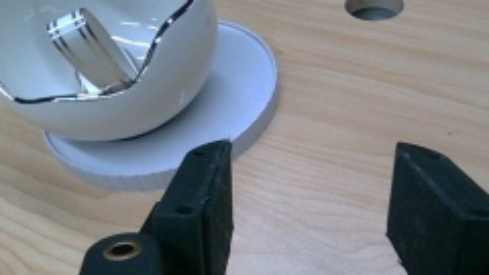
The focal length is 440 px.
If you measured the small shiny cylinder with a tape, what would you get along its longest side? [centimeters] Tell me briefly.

Maybe 4.4 cm.

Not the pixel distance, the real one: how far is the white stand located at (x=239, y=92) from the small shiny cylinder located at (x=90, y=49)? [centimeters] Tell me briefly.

Roughly 11.8 cm in a straight line.

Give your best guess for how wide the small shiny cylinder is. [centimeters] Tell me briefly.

It measures about 2.1 cm.

